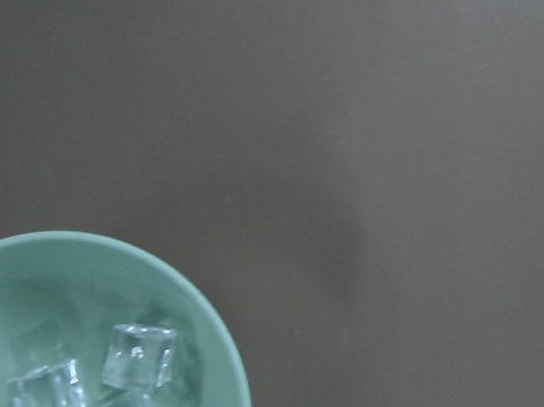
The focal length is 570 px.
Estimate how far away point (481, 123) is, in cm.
26.4
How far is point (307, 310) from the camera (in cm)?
25.5
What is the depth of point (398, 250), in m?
0.258
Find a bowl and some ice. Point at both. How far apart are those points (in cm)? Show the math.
Bowl: pixel (24, 297), depth ≈ 23.3 cm
Ice: pixel (140, 348), depth ≈ 24.4 cm
Gap across the image ≈ 5.0 cm
Depth gap = 24.4 - 23.3 = 1.1 cm
Total distance = √(gap across the image² + depth gap²) = √(5.0² + 1.1²) = 5.1 cm
